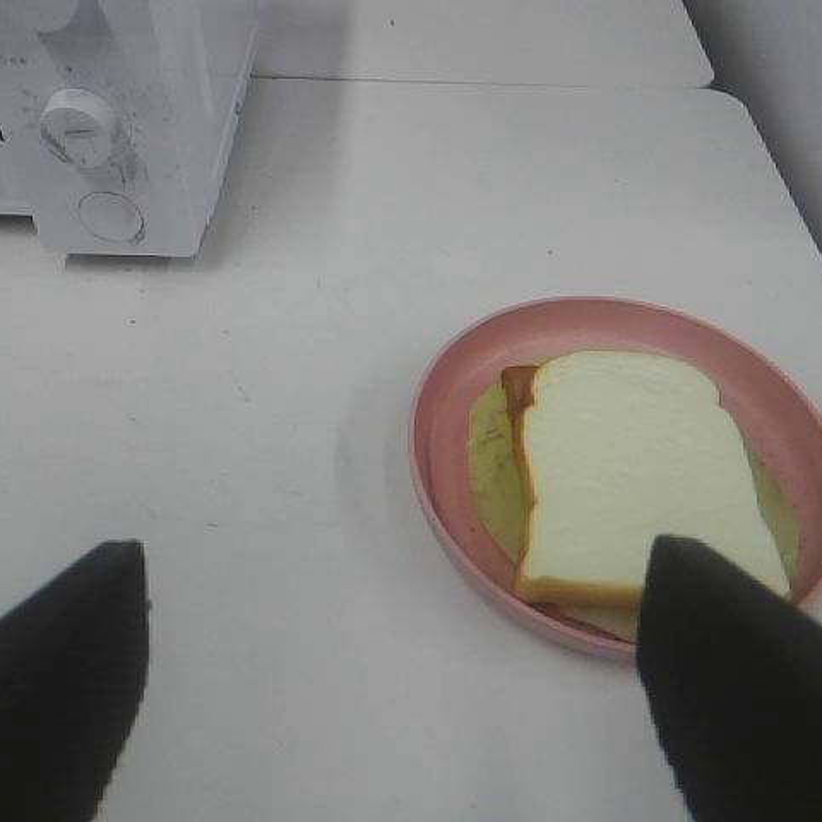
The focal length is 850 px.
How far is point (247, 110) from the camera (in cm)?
65.8
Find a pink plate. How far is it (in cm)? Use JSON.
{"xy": [781, 427], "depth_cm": 42.4}
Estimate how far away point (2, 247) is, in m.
0.535
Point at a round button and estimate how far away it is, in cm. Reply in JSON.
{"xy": [112, 218], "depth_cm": 49.0}
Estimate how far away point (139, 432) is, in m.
0.436
